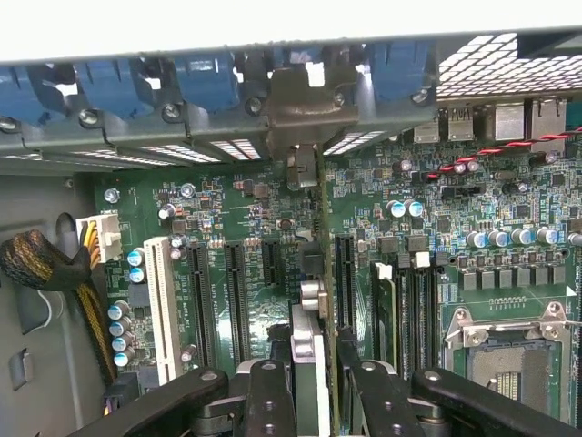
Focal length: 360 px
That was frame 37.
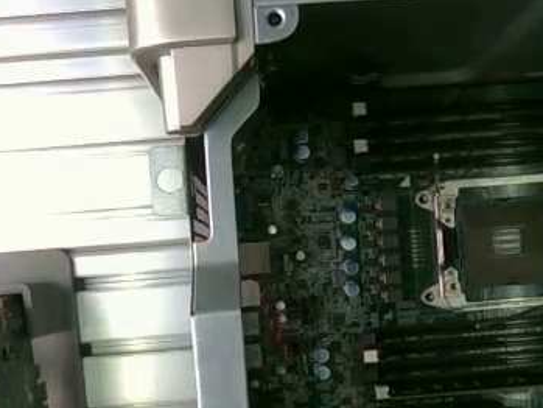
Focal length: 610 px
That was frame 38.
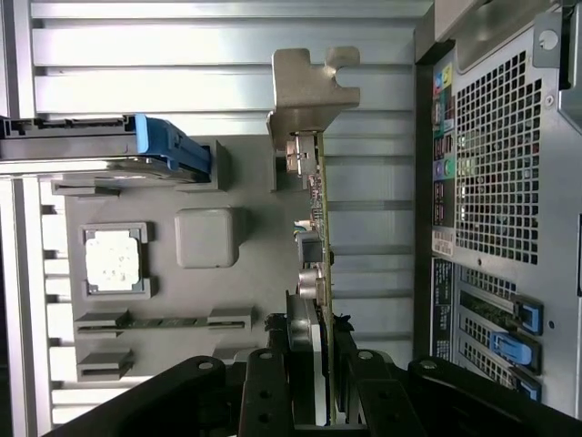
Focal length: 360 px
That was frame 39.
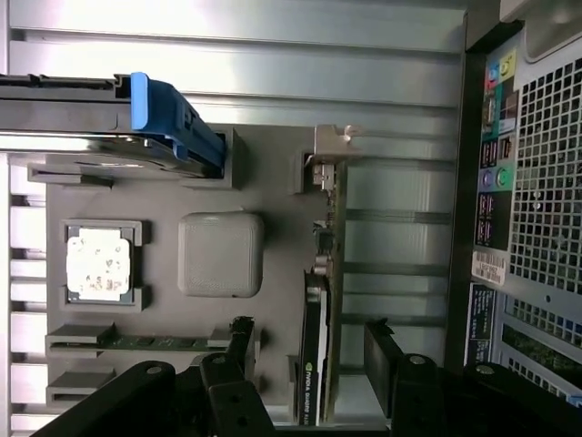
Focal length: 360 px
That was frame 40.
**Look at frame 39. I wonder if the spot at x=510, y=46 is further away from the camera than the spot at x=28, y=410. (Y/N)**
N

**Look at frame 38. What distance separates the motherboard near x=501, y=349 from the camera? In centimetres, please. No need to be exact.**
Maybe 34 cm.

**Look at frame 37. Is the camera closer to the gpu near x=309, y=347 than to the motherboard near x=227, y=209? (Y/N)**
Y

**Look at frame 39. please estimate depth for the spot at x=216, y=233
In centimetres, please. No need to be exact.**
It's about 17 cm away.

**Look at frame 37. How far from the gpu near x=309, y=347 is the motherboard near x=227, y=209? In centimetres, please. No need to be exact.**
Roughly 10 cm.

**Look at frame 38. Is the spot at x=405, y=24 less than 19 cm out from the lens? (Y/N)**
N

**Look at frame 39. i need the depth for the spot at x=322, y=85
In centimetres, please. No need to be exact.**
11 cm from the camera.

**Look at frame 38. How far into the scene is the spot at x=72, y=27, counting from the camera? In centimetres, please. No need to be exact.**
38 cm from the camera.

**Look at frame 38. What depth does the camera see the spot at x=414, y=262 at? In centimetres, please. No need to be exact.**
Approximately 35 cm.

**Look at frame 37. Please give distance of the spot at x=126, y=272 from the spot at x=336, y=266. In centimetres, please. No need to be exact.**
I'd say 12 cm.

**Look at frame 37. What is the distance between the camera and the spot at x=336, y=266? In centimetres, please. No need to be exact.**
20 cm or so.

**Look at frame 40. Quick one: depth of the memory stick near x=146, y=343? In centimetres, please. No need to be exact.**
It's about 25 cm away.

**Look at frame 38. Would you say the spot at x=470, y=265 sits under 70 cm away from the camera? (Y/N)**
Y

